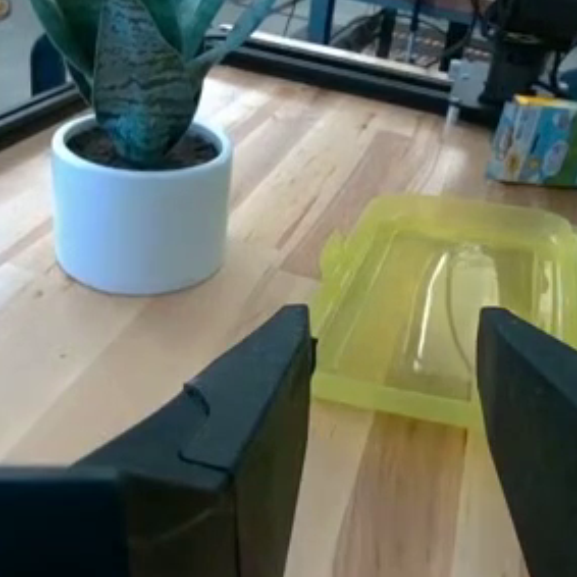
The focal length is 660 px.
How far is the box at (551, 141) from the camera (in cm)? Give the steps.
Actual span: about 7.7 cm
Opposite edges: (544, 184), (558, 99)
Span in pixels = sqrt((558 - 544)^2 + (184 - 99)^2) = 86 px
Distance from the camera = focal length * actual span / span in pixels = 660 * 7.7 / 86 = 59.1 cm
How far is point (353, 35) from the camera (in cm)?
189.7
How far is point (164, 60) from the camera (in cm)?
30.2
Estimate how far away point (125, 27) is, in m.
0.28
